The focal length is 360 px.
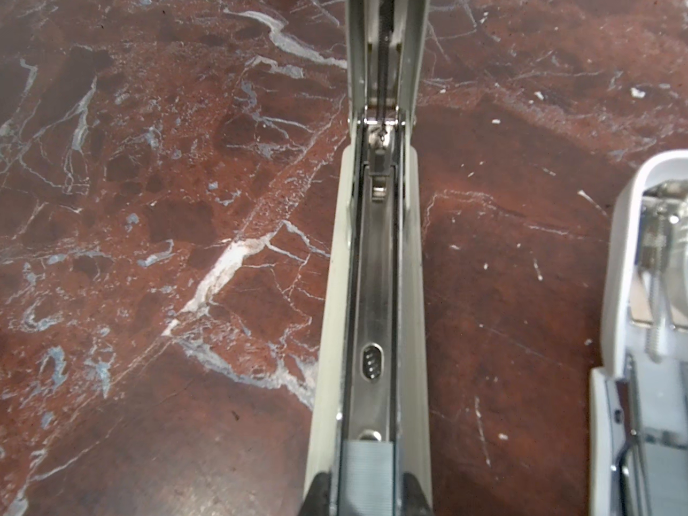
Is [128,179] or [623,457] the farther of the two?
[128,179]

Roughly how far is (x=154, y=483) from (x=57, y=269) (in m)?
0.099

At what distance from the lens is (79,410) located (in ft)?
0.423

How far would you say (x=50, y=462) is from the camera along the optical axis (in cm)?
12.2

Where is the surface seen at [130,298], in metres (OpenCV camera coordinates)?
(-0.085, 0.015, 0.148)

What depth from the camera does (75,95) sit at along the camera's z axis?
217 millimetres

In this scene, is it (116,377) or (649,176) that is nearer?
(649,176)

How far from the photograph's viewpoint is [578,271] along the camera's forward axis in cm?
12.7

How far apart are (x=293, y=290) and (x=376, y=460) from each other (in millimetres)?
75

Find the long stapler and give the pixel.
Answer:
(373, 293)

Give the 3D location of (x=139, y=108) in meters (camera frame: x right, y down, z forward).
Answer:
(-0.109, -0.074, 0.204)

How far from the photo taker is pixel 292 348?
128 millimetres

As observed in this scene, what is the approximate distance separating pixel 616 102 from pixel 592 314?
10.1 centimetres

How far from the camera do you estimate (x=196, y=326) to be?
13.8cm

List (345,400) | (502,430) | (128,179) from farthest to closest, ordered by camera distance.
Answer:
1. (128,179)
2. (502,430)
3. (345,400)

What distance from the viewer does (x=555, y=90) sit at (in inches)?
6.69

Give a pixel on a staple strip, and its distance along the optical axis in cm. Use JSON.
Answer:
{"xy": [366, 493], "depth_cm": 7.1}

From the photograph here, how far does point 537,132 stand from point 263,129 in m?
0.127

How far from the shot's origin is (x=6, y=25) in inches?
10.43
